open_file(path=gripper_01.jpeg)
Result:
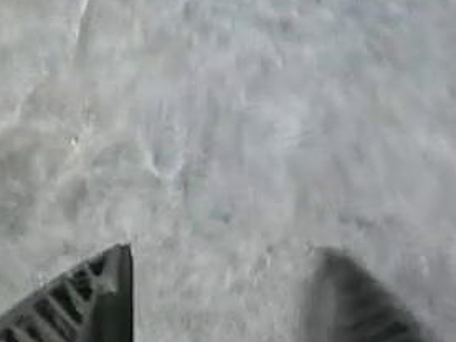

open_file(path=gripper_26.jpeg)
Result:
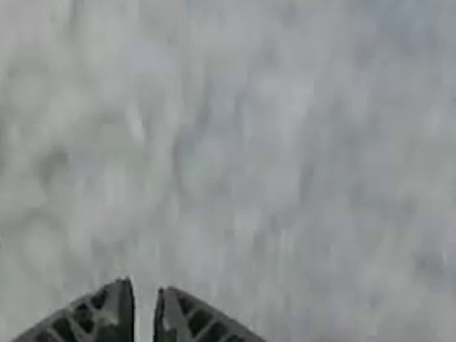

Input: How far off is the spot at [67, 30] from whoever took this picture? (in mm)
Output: about 267 millimeters
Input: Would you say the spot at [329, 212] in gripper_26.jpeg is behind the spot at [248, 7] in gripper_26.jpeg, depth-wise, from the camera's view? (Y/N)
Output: N
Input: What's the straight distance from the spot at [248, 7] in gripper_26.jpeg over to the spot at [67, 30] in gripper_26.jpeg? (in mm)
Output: about 68 millimeters
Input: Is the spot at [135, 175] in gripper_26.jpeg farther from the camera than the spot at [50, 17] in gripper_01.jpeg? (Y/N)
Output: N
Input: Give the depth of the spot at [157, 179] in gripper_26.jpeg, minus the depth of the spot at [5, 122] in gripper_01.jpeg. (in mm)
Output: -45 millimeters
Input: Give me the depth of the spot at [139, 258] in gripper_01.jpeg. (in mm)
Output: about 258 millimeters
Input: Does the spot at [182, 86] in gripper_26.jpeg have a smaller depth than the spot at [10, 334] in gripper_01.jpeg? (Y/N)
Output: N
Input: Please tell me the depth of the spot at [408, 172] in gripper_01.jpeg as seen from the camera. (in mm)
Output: about 271 millimeters
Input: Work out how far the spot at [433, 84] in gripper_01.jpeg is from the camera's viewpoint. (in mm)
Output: about 286 millimeters
